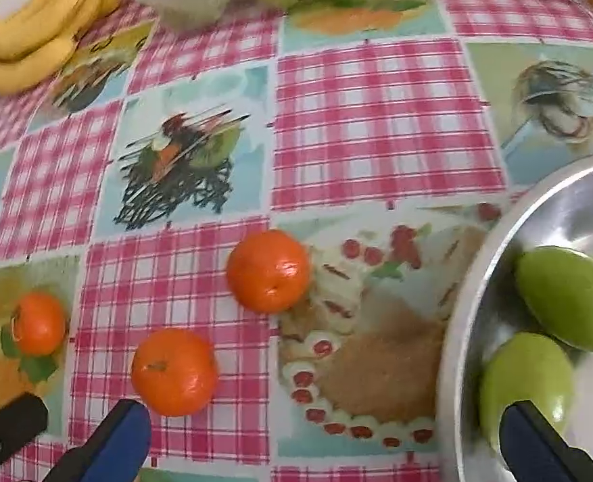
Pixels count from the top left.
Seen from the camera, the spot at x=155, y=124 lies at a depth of 27 centimeters.
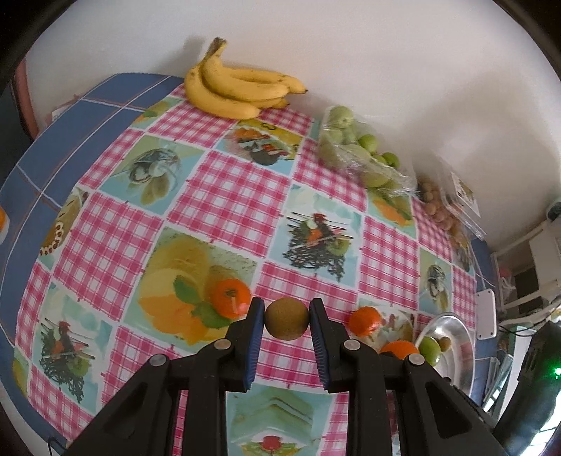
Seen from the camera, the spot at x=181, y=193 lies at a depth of 23 centimeters.
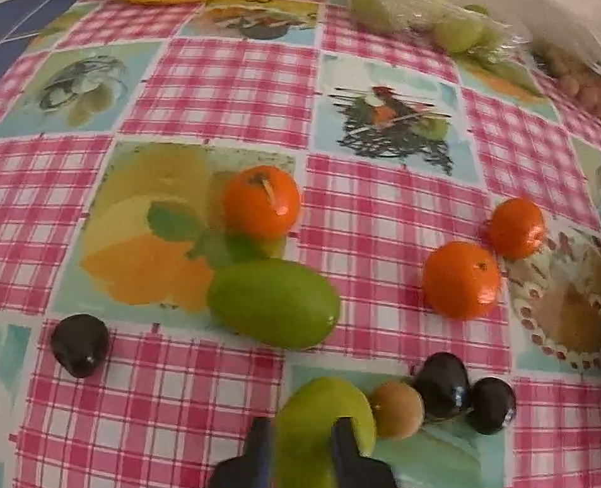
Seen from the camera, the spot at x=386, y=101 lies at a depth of 27 centimeters.
